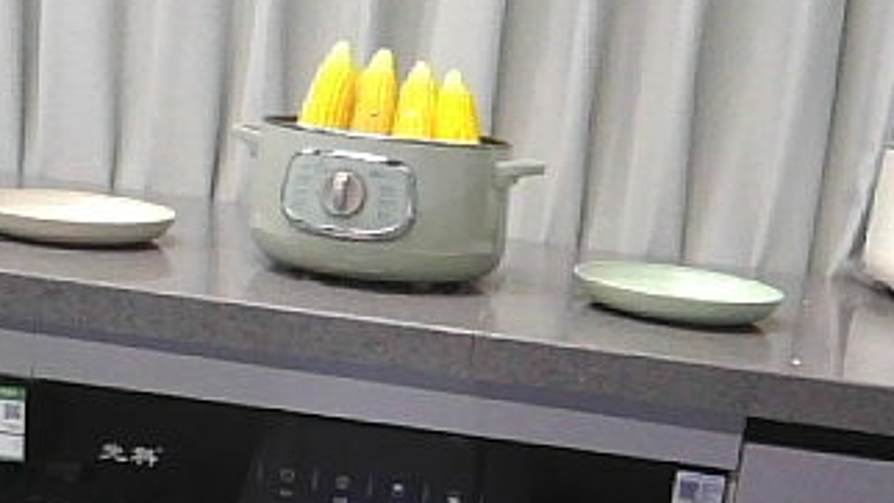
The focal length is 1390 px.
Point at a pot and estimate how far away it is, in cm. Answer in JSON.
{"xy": [342, 204], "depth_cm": 118.9}
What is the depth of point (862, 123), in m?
1.66
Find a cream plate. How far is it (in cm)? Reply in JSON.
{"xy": [742, 304], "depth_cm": 122.0}
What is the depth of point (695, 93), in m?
1.66
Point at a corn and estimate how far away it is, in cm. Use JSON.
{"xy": [337, 79], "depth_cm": 133.4}
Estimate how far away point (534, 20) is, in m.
1.68
